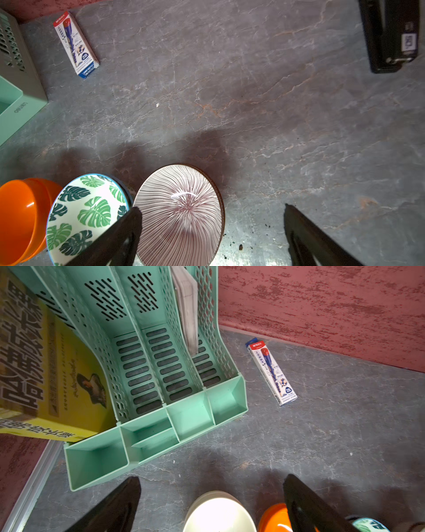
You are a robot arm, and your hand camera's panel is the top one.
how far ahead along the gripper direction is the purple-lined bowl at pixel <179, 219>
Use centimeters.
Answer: 6.3 cm
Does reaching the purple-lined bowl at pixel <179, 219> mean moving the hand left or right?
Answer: left
